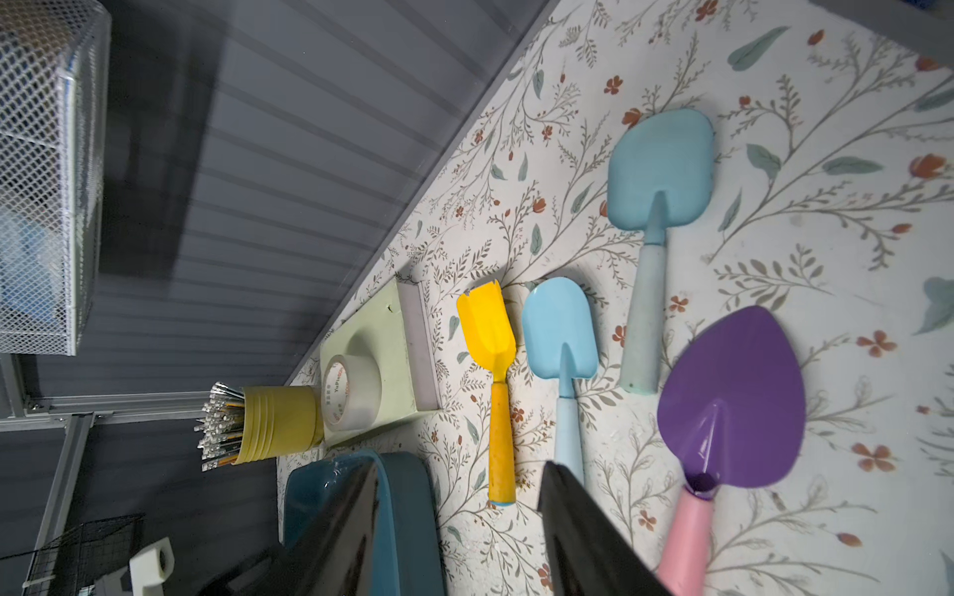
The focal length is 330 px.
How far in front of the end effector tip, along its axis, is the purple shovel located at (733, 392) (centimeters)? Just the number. 9.2
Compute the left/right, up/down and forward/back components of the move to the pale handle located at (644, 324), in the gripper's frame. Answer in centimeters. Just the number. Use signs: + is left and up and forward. -13.1, -4.0, 14.7
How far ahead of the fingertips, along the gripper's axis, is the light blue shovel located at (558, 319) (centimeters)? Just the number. 20.2
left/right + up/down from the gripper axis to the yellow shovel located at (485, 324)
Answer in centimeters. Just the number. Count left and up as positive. -2.3, -10.8
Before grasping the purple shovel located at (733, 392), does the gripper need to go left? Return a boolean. False
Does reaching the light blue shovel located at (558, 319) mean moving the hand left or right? right
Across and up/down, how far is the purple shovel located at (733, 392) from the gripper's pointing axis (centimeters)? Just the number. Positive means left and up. -16.1, -5.1
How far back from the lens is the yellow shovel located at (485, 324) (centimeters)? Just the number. 37.3
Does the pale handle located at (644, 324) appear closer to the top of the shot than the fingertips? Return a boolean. True
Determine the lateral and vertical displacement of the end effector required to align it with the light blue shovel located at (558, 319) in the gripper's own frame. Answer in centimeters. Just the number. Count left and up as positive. -8.5, -6.9
